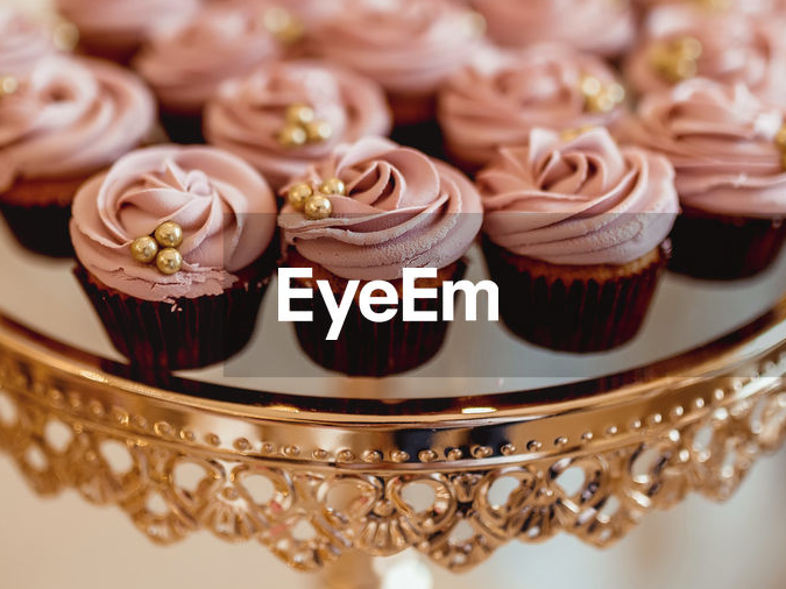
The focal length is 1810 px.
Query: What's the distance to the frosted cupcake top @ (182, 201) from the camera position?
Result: About 50.0 centimeters.
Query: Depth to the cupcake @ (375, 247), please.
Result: About 49.4 centimeters.
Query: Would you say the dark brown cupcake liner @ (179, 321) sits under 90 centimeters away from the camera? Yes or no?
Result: Yes.
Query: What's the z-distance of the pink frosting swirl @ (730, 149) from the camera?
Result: About 53.6 centimeters.
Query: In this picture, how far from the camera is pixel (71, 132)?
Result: About 55.2 centimeters.
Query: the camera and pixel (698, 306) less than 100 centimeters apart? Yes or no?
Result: Yes.
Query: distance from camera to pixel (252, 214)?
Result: About 51.3 centimeters.
